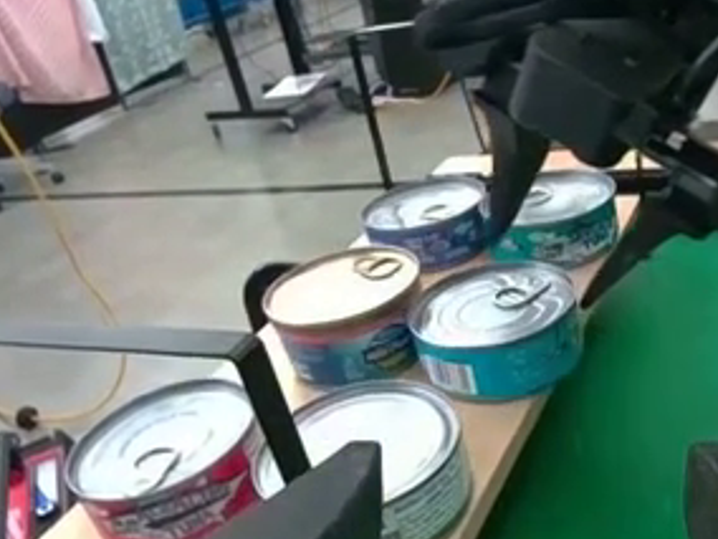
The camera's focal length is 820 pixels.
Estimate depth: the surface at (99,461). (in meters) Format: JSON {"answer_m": 0.37}
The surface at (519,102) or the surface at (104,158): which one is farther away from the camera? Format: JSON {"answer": "surface at (104,158)"}
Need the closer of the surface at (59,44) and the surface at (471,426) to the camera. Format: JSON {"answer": "surface at (471,426)"}
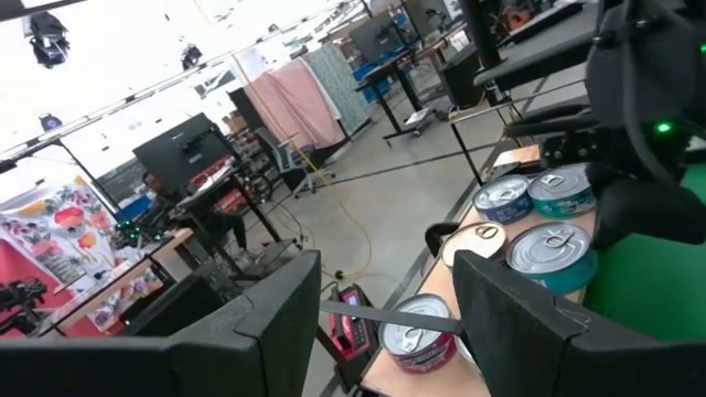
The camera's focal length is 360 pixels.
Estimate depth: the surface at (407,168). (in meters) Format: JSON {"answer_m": 3.72}
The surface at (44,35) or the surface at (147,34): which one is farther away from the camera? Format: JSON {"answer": "surface at (147,34)"}
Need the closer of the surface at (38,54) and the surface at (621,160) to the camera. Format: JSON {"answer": "surface at (621,160)"}
